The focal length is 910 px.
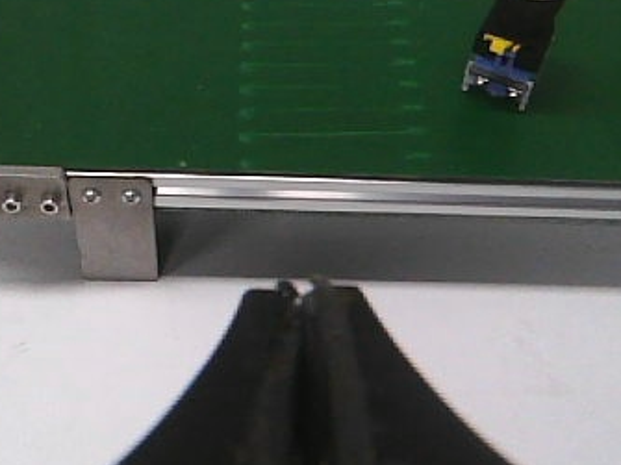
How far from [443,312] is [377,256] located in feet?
0.133

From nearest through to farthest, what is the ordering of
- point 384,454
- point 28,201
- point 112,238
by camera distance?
point 384,454, point 28,201, point 112,238

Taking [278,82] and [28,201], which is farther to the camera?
[278,82]

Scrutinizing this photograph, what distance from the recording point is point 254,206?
1.234ft

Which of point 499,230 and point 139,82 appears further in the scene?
point 499,230

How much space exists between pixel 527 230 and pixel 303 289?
4.62 inches

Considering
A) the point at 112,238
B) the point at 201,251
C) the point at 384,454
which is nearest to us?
the point at 384,454

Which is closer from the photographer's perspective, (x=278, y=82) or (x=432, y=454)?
(x=432, y=454)

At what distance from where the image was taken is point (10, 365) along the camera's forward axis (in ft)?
1.257

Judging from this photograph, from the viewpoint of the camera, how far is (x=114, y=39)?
1.340 feet

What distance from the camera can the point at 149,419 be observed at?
375 millimetres

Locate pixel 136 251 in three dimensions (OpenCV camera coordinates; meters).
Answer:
(-0.075, 0.008, 0.395)

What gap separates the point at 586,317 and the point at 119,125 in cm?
22.5

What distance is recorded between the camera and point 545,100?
1.320 feet

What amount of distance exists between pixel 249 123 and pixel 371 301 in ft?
0.332

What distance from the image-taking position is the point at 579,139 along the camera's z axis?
0.389 m

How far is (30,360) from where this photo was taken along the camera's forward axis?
1.263ft

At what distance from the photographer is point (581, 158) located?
0.382 m

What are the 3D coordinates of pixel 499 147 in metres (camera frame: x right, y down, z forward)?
(0.080, -0.036, 0.382)

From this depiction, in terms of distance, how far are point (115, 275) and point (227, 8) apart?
5.38 inches

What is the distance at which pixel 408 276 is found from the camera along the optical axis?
0.425m

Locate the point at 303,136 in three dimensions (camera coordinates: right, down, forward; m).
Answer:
(-0.003, -0.040, 0.380)

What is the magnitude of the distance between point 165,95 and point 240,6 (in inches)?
2.80
